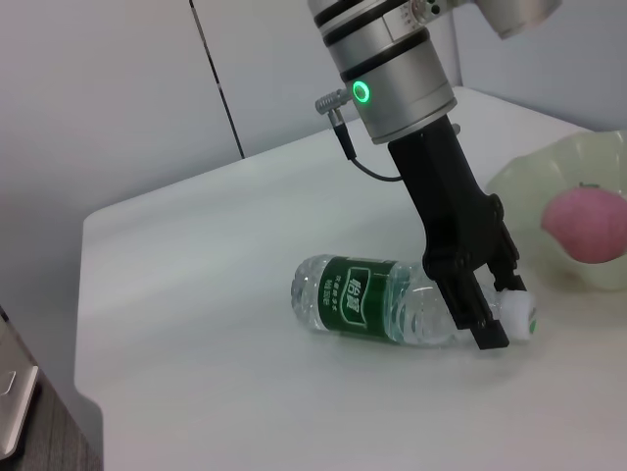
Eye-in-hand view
Estimate how far from the lens the spot at pixel x=365, y=265 is.
43.9 cm
Judge whether the spot at pixel x=166, y=55 lies more than 100 cm away from the camera. Answer yes or no.
no
Which is farther away in this picture, the spot at pixel x=128, y=234 or the spot at pixel x=18, y=365?
the spot at pixel x=18, y=365
Could you estimate how far the spot at pixel x=573, y=295 is from the camera?
45.1 cm
